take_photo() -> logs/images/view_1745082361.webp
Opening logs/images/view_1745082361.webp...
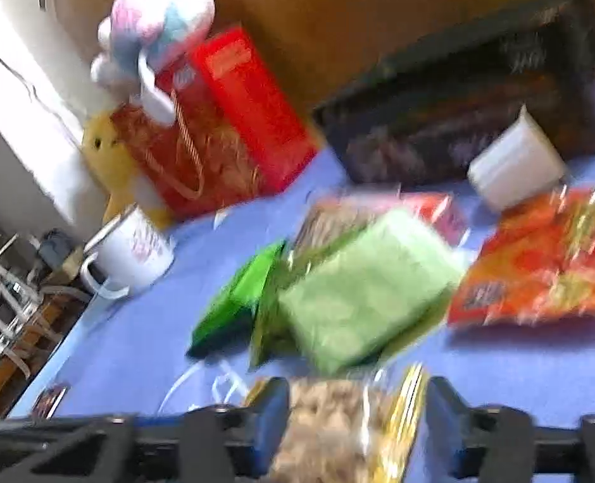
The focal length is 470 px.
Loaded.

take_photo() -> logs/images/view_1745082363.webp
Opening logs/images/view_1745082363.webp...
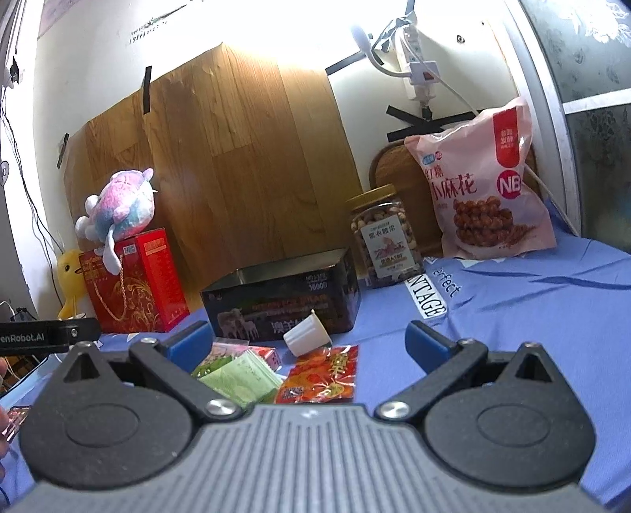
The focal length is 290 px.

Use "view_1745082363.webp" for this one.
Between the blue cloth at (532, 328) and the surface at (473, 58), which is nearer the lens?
The blue cloth at (532, 328)
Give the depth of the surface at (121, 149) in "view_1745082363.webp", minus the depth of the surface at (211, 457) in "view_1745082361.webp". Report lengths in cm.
48.7 cm
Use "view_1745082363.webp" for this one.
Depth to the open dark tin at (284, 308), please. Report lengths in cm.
About 35.8 cm
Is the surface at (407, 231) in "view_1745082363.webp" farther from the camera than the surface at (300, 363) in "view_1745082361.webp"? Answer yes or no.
Yes
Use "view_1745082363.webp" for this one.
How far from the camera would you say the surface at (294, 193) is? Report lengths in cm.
About 54.8 cm
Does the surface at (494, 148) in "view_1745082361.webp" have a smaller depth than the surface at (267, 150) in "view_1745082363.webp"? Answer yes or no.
Yes
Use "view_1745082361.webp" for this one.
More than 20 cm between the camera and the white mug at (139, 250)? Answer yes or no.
Yes
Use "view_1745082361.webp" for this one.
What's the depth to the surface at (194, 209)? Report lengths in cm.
About 62.0 cm
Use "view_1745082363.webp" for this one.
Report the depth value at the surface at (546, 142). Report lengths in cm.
About 42.3 cm
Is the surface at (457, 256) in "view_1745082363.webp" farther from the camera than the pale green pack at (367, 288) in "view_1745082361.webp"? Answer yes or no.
Yes
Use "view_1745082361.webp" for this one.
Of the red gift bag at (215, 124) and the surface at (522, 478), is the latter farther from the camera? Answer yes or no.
No
